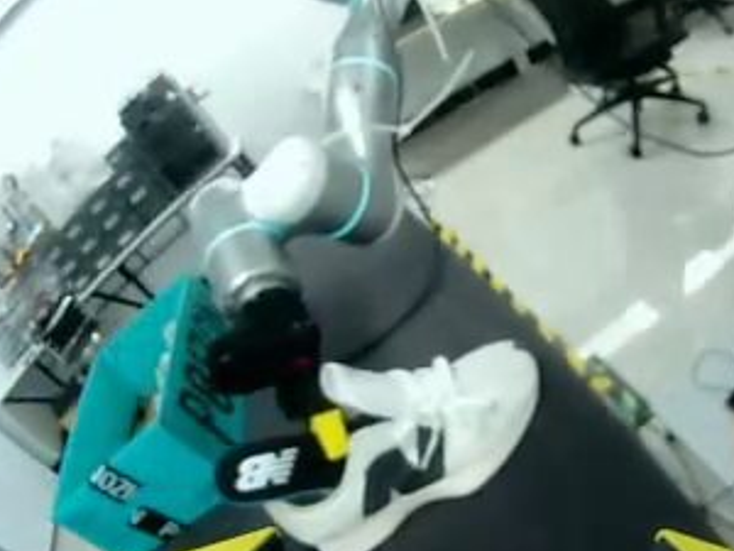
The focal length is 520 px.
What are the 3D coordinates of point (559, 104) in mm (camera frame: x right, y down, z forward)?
(1053, -1014, 2715)

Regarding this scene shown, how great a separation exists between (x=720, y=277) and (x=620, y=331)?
361mm

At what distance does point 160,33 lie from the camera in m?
2.798

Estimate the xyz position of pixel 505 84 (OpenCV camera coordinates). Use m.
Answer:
(0.920, -1.378, 3.410)

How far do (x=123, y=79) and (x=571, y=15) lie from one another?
101.60 inches

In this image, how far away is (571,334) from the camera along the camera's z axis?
147.8cm

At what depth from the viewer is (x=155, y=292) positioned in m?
3.464

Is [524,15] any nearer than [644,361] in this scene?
No

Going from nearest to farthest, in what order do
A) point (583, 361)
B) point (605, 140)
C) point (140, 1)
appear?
point (583, 361)
point (605, 140)
point (140, 1)

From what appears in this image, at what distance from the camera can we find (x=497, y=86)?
3463 mm

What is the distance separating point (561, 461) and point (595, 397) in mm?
71

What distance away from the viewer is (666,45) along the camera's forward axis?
5.545 ft

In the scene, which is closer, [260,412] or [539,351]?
[539,351]

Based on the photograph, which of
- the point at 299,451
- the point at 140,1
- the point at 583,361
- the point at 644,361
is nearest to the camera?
the point at 299,451

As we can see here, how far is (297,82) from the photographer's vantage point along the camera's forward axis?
3.113m

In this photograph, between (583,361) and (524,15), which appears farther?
(524,15)

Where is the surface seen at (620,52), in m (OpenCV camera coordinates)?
(0.943, -0.919, 1.737)

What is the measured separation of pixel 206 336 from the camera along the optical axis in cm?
80.9

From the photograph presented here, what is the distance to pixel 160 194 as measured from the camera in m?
2.851

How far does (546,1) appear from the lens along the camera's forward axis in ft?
5.593

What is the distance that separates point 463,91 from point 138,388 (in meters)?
3.130

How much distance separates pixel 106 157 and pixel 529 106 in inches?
99.19

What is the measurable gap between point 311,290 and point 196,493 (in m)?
0.414
